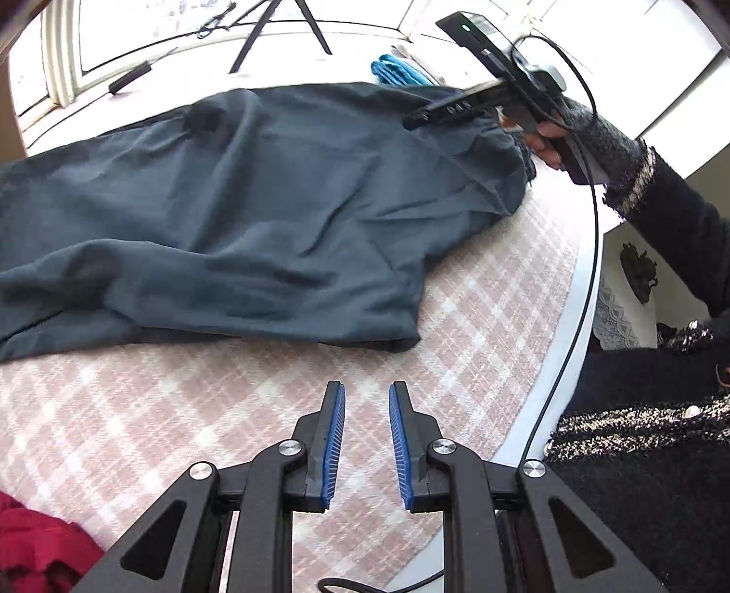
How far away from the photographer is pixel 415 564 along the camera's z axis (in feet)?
0.43

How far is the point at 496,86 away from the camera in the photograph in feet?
0.61

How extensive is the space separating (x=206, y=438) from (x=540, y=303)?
0.32m

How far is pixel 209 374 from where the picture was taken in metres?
0.15

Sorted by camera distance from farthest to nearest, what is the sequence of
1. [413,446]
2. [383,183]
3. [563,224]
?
[563,224] > [383,183] > [413,446]

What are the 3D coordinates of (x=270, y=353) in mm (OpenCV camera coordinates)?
(-57, 33, 168)

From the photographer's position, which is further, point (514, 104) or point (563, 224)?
point (563, 224)

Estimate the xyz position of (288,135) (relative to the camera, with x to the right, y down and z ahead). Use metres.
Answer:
(-0.070, -0.148, 0.236)

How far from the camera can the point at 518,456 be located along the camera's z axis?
0.19 m

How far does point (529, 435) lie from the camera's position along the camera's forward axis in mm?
203

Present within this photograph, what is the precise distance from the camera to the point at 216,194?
189 mm

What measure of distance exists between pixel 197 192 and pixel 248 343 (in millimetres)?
125

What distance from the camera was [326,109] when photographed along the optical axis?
0.879 feet

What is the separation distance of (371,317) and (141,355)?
146mm

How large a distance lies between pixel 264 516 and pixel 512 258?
0.31 m

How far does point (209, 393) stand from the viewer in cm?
14.5

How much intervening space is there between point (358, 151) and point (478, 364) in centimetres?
21.7

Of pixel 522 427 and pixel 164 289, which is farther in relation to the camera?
pixel 522 427

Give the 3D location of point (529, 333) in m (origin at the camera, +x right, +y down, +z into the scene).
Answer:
(0.158, 0.034, 0.250)

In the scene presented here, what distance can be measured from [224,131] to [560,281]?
0.40 m

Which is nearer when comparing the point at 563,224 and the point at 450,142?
the point at 450,142

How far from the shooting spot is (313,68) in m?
0.36

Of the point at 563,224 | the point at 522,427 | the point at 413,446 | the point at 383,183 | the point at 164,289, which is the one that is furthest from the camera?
the point at 563,224
